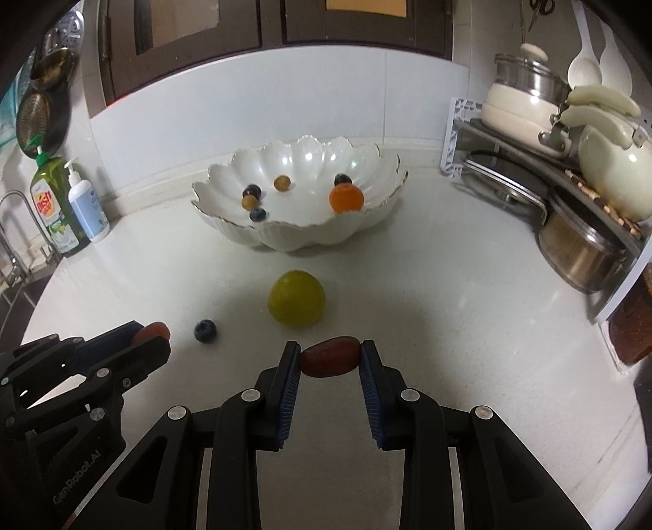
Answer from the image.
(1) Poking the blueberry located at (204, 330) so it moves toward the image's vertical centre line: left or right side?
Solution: Left
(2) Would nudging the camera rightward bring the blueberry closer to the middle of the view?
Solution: No
